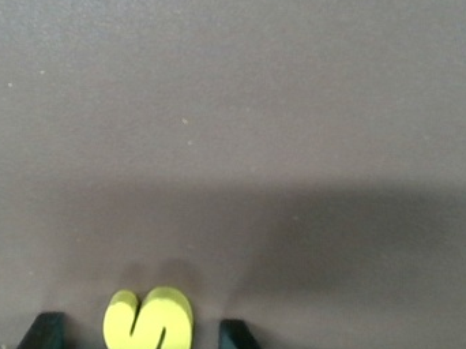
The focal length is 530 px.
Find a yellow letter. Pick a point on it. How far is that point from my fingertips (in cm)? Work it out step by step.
Where the fingertips would meet: pixel (147, 342), depth: about 16.4 cm
Yellow letter: pixel (131, 336), depth: about 14.6 cm
Ahead = object depth - fingertip depth = 14.6 - 16.4 = -1.8 cm
Right of the fingertips: about -0.3 cm
Down from the fingertips: about -0.8 cm
Straight-line distance = sqrt(ahead^2 + right^2 + down^2) = sqrt((-1.8)^2 + (-0.3)^2 + (-0.8)^2) = 2.0 cm
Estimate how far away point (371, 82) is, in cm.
14.1
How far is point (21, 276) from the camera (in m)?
0.155
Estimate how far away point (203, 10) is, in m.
0.142
